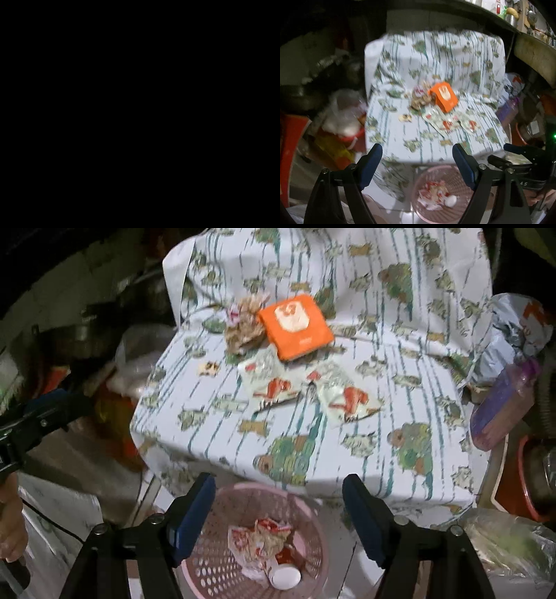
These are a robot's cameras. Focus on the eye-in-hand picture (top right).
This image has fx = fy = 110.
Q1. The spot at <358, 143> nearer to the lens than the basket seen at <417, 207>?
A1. no

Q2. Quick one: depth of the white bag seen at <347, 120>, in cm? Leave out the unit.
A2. 37.1

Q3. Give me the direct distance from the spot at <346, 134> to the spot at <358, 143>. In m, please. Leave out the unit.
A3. 0.080

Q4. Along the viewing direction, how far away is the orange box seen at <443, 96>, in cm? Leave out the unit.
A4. 37.2

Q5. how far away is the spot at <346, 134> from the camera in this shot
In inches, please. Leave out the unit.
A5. 14.7

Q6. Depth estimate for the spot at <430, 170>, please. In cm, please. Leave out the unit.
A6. 34.6

